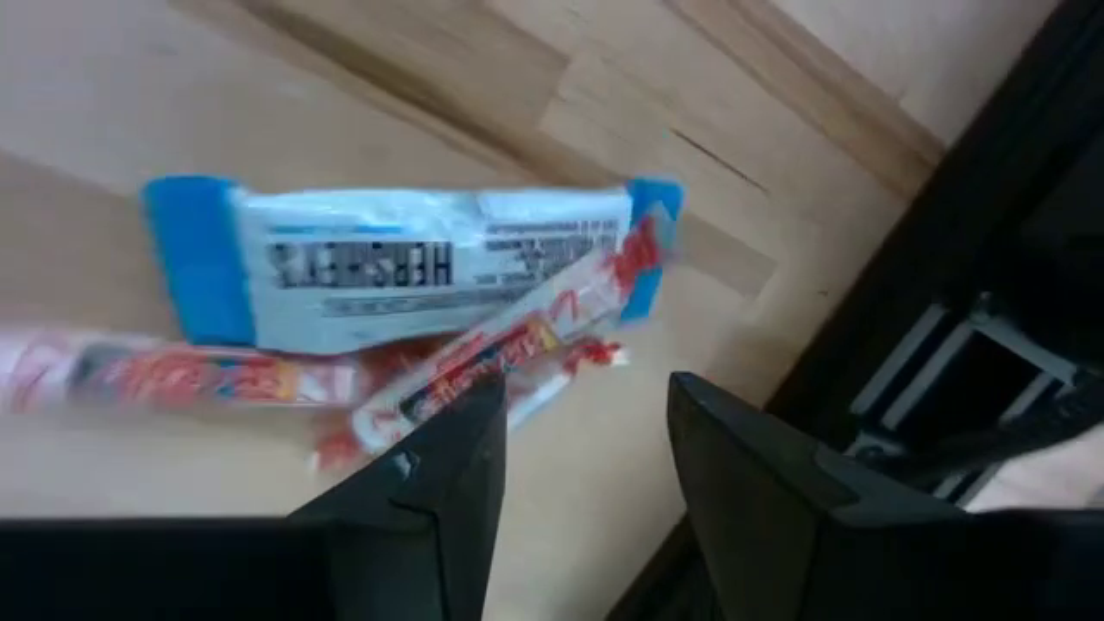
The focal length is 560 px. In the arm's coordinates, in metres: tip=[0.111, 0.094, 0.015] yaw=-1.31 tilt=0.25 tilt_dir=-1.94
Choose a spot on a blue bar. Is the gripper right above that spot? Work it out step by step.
Blue bar: at (416, 259)
Going straight down, the gripper lands at: (582, 354)
Offset right in the image ≈ -0.033 m
Offset up in the image ≈ 0.025 m
Image right, in the arm's axes = (cos(yaw), sin(yaw)) = (cos(-1.31), sin(-1.31)) = (0.258, -0.966)
Image up, in the arm's axes = (-sin(yaw), cos(yaw)) = (0.966, 0.258)
Move = offset right × image right + offset up × image up = -0.033 × (0.258, -0.966) + 0.025 × (0.966, 0.258) = (0.016, 0.038) m
Target = tip + move = (0.111, 0.094) + (0.016, 0.038) = (0.127, 0.132) m
Length of the move = √(0.016² + 0.038²) = 0.041 m
Lined up (within 0.02 m)? 0.041 ≥ 0.02, so no
